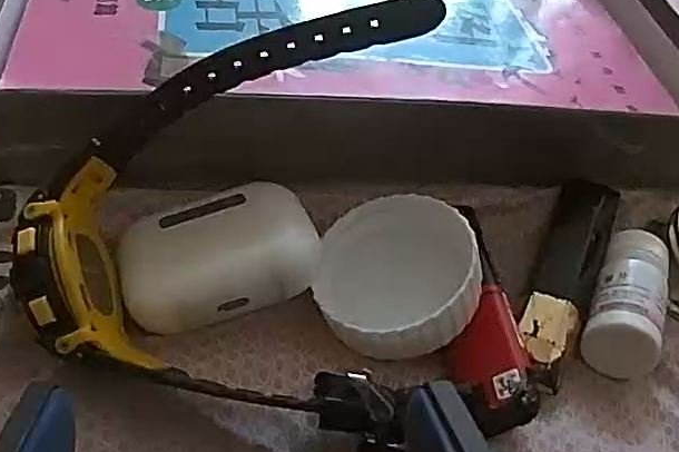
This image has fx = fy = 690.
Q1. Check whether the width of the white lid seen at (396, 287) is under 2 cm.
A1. Nope

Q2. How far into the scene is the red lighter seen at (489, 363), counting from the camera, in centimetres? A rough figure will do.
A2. 18

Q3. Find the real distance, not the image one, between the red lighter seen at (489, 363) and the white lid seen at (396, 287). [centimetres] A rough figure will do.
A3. 3

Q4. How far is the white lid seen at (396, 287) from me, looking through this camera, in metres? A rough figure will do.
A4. 0.19

